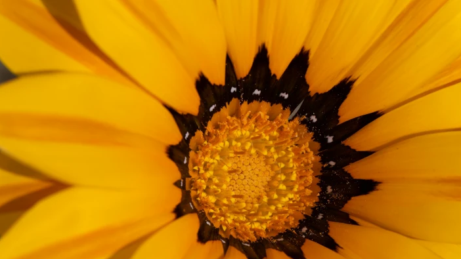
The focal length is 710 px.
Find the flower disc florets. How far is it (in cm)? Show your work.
Location: (253, 170)
Endpoints: (249, 103), (257, 237)
Apparent size = √((257 − 249)² + (237 − 103)²) = 134 px
True size ≈ 2.1 cm
Distance = focal length × true size / apparent size = 710 × 2.1 / 134 = 11.1 cm
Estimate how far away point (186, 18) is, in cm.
8.1
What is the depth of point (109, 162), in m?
0.077
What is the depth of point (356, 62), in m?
0.099
